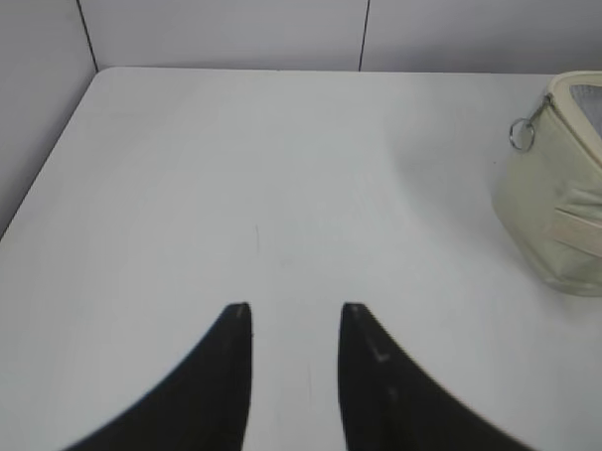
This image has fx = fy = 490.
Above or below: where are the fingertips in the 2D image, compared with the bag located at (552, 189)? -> Below
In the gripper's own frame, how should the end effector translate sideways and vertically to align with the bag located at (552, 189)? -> Right: 0.207 meters, down: 0.053 meters
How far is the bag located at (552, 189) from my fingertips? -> About 0.343 meters
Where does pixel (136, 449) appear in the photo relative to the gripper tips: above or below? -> Below
